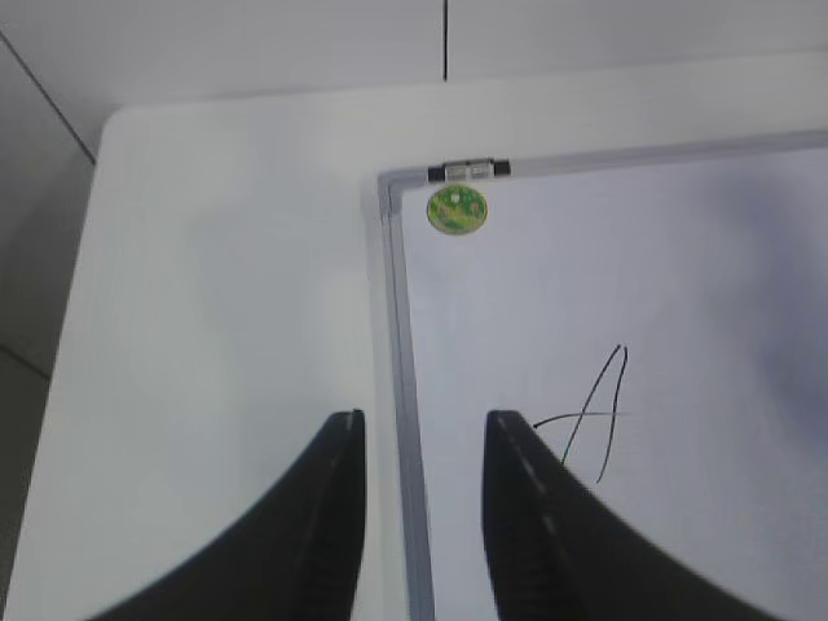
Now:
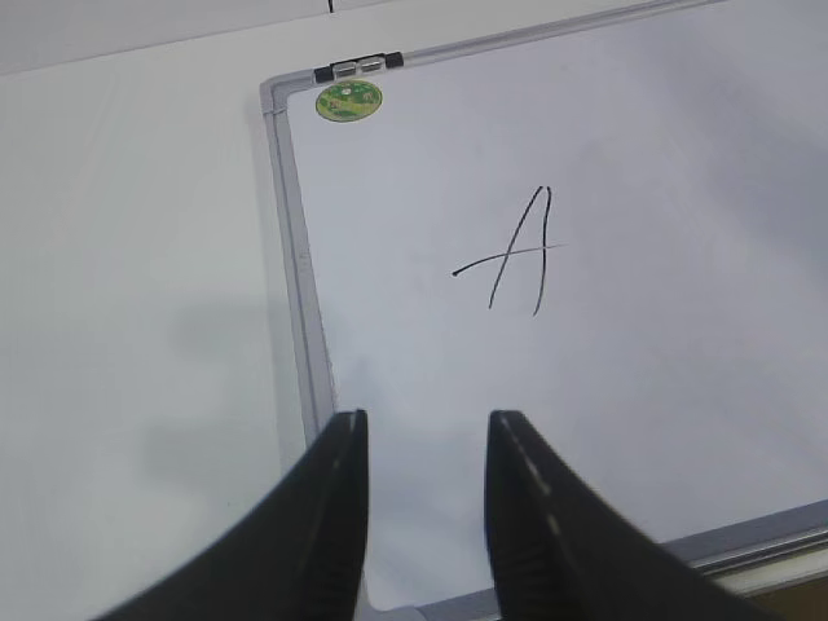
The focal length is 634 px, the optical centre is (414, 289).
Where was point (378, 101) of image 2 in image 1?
[483, 215]
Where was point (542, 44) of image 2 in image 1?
[643, 173]
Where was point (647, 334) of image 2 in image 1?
[687, 520]
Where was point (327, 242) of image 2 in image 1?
[429, 370]
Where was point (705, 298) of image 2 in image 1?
[741, 493]
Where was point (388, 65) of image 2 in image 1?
[496, 173]
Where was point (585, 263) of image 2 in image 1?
[647, 437]
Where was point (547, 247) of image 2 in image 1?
[617, 414]
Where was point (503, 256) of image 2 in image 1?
[578, 416]
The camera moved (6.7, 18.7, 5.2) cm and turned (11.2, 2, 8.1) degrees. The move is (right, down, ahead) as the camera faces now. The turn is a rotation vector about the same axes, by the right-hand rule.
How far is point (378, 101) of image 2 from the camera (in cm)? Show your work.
Match in image 1: (483, 215)
Lens distortion: small
With the camera's turn undone = (483, 215) rotated by (-11.2, -2, -8.1) degrees = (458, 332)
Shift in y = 332 - 101 = 231 px
Pixels from centre = 332 - 289 = 43 px
Depth = (focal length × move down - pixels from centre × move ahead) / shift = (634 × 18.7 - 43 × 5.2) / 231 = (11855.8 - 223.6) / 231 = 11632.2 / 231 = 50.4 cm
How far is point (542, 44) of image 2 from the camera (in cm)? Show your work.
Match in image 1: (643, 173)
Lens distortion: small
With the camera's turn undone = (643, 173) rotated by (-11.2, -2, -8.1) degrees = (605, 270)
Shift in y = 270 - 44 = 226 px
Pixels from centre = 270 - 289 = -19 px
Depth = (focal length × move down - pixels from centre × move ahead) / shift = (634 × 18.7 - (-19) × 5.2) / 226 = (11855.8 - (-98.8)) / 226 = 11954.6 / 226 = 52.9 cm
